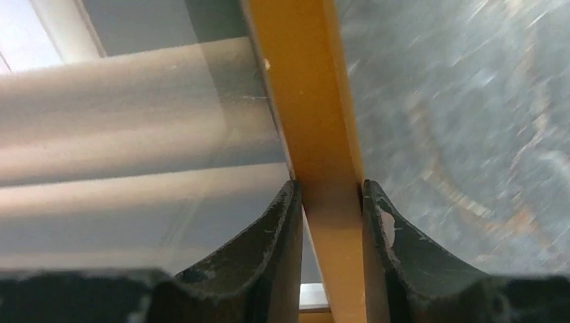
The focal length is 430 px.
Tell me how far into the scene the spot at pixel (102, 72) sits, measured from the camera. Answer in mm. No need to be exact. Spell it out. Answer: one hundred sixty-four millimetres
Tell me how far it is between the spot at pixel (102, 72) and the spot at pixel (381, 76). Answer in mm. No need to be exact. Spell it out. Answer: one hundred one millimetres
Of the spot at pixel (398, 94) and the spot at pixel (454, 209), which has the smaller depth? Answer: the spot at pixel (398, 94)
Length of the straight line joining the spot at pixel (511, 85) and the spot at pixel (454, 209) in mm? No need to be exact. Spell it out. Answer: fifty-five millimetres
please estimate depth for the spot at pixel (258, 285)
Answer in mm. No need to be exact. Spell it out. Answer: seventy millimetres
The spot at pixel (381, 76): more than 67 millimetres from the lens or not? True or false? Answer: true
What's the depth of the spot at pixel (158, 26) in this frame in mm? No need to be exact. Spell it out. Answer: one hundred forty-eight millimetres
